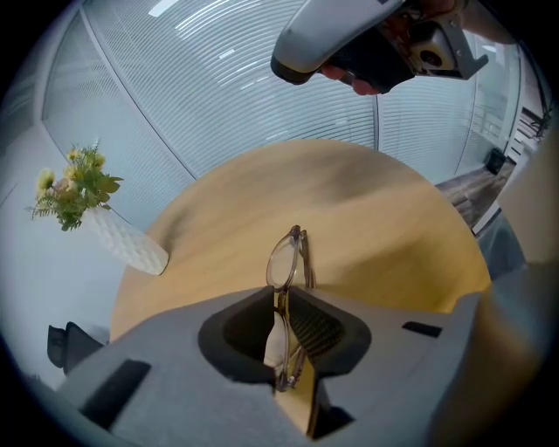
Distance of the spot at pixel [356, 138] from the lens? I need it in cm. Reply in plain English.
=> The spot at pixel [356, 138] appears at a camera distance of 58.3cm.
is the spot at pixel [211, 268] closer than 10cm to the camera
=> No
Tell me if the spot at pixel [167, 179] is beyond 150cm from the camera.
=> No
